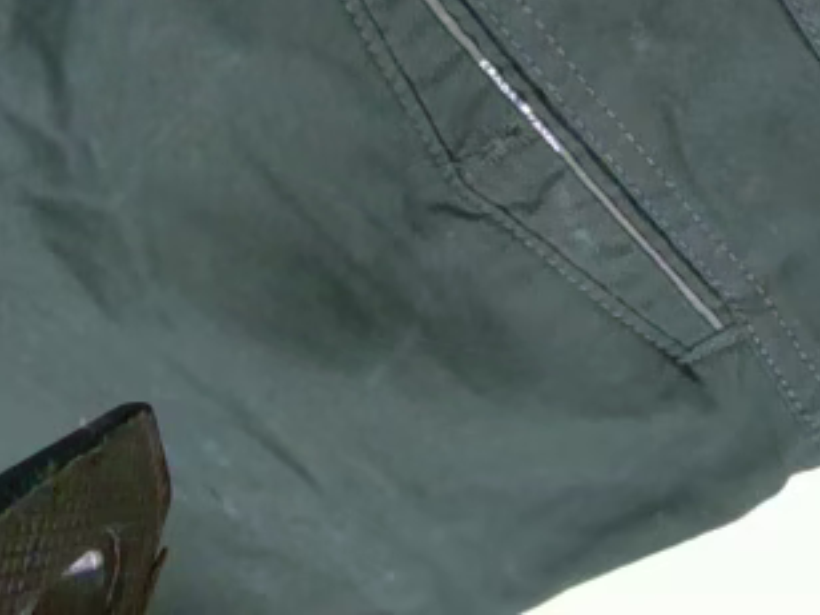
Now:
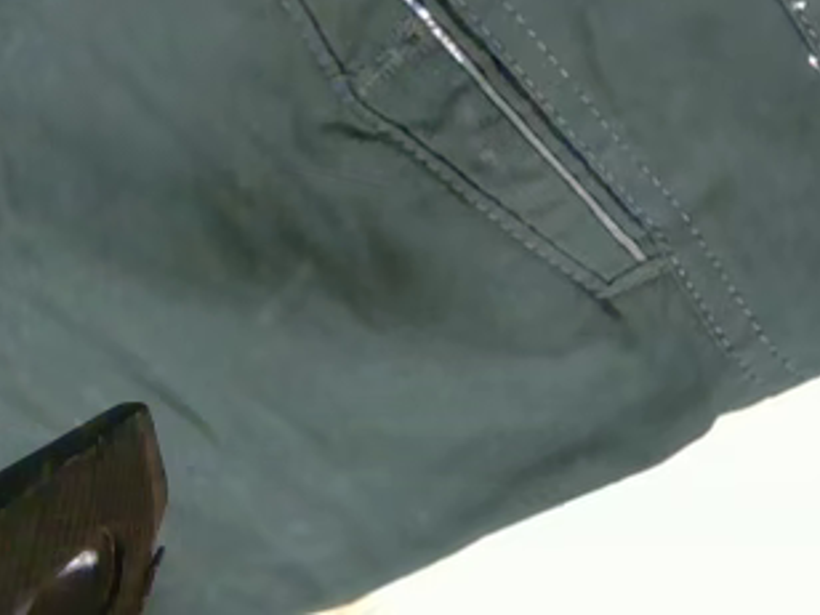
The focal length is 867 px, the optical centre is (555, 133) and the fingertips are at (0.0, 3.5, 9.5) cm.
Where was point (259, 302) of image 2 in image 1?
[369, 364]
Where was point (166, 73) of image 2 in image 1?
[294, 159]
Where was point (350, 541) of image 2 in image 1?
[439, 592]
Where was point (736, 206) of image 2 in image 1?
[806, 280]
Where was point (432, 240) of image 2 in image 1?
[528, 309]
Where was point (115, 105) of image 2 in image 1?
[248, 187]
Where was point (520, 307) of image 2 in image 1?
[607, 371]
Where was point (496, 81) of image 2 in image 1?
[589, 167]
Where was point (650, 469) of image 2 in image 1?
[728, 525]
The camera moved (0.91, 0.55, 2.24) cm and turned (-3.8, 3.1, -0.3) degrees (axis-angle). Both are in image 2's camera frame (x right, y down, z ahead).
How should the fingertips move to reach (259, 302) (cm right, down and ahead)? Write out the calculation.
Same point in image 1: (369, 364)
Lens distortion: small
Corrected for the turn = (369, 364) rotated by (3.8, -3.1, 0.3) degrees = (321, 305)
Disparity in x = 321 - 259 = 62 px
Pixels from centre = 321 - 555 = -234 px
Depth = (focal length * move right - pixels from centre * move ahead) / disparity = (867 * 0.91 - (-234) * 2.24) / 62 = (788.97 - (-524.16)) / 62 = 1313.13 / 62 = 21.2 cm
Right of the camera = (x - centre x) * depth / focal length = (259 - 555) * 21.2 / 867 = -7.2 cm
Down from the camera = (y - centre y) * depth / focal length = (302 - 133) * 21.2 / 867 = 4.1 cm
From the fingertips = (right, down, depth) - fingertips = (-7.2, 4.1, 21.2) - (0.0, 3.5, 9.5) = (-7.2, 0.6, 11.7) cm
Between the fingers? no
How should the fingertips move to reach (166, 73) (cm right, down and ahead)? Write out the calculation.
Same point in image 1: (294, 159)
Lens distortion: small
Corrected for the turn = (294, 159) rotated by (3.8, -3.1, 0.3) degrees = (242, 100)
Disparity in x = 242 - 166 = 76 px
Pixels from centre = 242 - 555 = -313 px
Depth = (focal length * move right - pixels from centre * move ahead) / disparity = (867 * 0.91 - (-313) * 2.24) / 76 = (788.97 - (-701.12)) / 76 = 1490.09 / 76 = 19.6 cm
Right of the camera = (x - centre x) * depth / focal length = (166 - 555) * 19.6 / 867 = -8.8 cm
Down from the camera = (y - centre y) * depth / focal length = (73 - 133) * 19.6 / 867 = -1.4 cm
From the fingertips = (right, down, depth) - fingertips = (-8.8, -1.4, 19.6) - (0.0, 3.5, 9.5) = (-8.8, -4.9, 10.1) cm
Between the fingers? no
